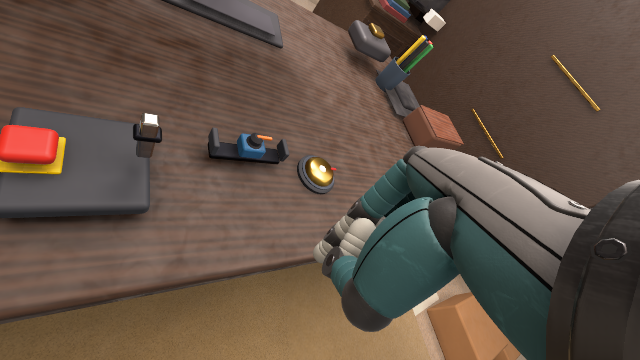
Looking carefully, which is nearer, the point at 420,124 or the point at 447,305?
the point at 420,124

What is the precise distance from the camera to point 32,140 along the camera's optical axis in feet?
0.937

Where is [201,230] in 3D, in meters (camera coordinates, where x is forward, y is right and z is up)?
(0.410, -0.185, -0.079)

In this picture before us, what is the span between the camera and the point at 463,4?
189.0 cm

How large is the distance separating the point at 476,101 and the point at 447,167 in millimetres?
2067

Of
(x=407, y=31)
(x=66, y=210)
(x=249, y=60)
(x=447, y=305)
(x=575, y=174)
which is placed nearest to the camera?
(x=66, y=210)

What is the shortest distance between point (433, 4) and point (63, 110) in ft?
7.664

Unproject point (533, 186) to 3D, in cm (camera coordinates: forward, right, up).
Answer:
(6.2, 5.1, -0.2)

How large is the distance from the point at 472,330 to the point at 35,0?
2.122m

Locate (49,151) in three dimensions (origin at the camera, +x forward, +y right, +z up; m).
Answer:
(0.290, -0.300, 0.032)

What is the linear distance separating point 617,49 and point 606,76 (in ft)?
0.424

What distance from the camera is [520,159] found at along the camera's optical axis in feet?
5.205

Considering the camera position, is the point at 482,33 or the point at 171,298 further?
the point at 482,33

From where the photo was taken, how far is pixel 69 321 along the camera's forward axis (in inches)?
30.78

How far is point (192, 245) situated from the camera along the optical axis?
1.286 ft

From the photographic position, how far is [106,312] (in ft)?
2.744

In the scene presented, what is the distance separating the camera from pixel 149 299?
91.3cm

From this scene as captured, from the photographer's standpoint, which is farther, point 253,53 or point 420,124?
point 420,124

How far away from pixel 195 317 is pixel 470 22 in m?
2.391

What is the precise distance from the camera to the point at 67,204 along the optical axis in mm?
300

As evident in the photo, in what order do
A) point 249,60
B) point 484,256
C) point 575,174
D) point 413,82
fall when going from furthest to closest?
point 413,82 → point 575,174 → point 249,60 → point 484,256

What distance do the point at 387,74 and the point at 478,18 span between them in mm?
1334

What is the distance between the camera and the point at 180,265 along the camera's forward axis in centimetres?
37.1
